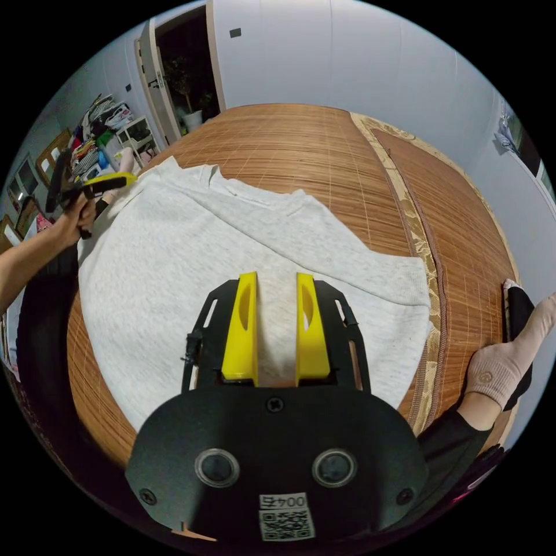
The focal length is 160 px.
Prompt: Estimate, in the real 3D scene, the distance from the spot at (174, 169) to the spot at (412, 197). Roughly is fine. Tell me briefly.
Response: The distance from the spot at (174, 169) to the spot at (412, 197) is 28 inches.

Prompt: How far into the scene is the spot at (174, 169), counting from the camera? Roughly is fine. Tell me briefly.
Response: The z-distance from the camera to the spot at (174, 169) is 15 inches.

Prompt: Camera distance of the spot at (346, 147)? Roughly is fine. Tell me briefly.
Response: The spot at (346, 147) appears at a camera distance of 17 inches.

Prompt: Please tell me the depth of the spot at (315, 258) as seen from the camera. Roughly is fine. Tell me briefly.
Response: The spot at (315, 258) is at a depth of 9 inches.

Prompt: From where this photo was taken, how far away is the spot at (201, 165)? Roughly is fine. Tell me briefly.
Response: The spot at (201, 165) sits 14 inches from the camera.

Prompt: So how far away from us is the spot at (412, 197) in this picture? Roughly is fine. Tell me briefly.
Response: In camera coordinates, the spot at (412, 197) has a depth of 13 inches.

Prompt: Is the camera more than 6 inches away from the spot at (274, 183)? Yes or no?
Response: Yes

